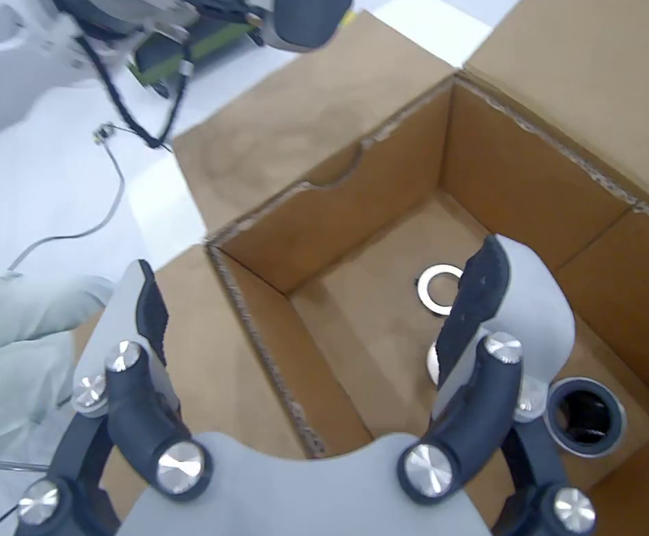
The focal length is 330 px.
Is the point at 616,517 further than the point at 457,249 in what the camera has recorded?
No

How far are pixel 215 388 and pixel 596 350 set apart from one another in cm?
32.0

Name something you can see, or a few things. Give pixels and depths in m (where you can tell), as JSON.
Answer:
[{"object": "flat metal ring", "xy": [440, 291]}, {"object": "metal sleeve", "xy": [586, 417], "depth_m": 0.256}]

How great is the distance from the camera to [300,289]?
0.38m

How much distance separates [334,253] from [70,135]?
1946 mm

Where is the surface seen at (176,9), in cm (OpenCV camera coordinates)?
(-7.6, -13.2, 15.0)

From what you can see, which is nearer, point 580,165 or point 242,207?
point 580,165

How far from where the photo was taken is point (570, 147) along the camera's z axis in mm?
192

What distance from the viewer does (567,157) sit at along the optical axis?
0.19 meters

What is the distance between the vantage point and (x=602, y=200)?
0.19 metres

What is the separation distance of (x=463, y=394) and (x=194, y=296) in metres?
0.19

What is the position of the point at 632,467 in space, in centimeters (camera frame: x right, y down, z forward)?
(23.7, 15.5, 24.3)

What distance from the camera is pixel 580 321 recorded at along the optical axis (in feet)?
0.98

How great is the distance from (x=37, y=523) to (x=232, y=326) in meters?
0.16

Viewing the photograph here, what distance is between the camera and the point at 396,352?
0.33 meters

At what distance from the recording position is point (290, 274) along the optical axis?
1.100 ft

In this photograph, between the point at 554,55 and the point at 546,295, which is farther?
the point at 554,55

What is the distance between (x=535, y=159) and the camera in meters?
0.22
